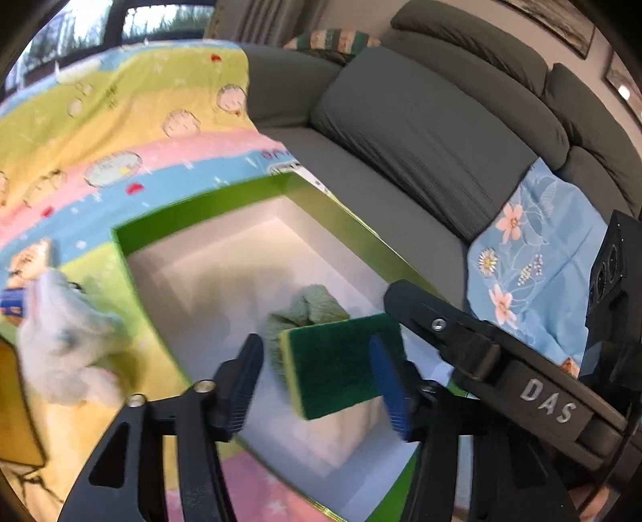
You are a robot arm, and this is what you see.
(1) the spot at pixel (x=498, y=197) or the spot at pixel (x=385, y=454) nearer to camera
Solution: The spot at pixel (x=385, y=454)
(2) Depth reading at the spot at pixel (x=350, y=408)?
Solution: 18.9 cm
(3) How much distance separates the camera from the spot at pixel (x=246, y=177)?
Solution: 34.3 cm
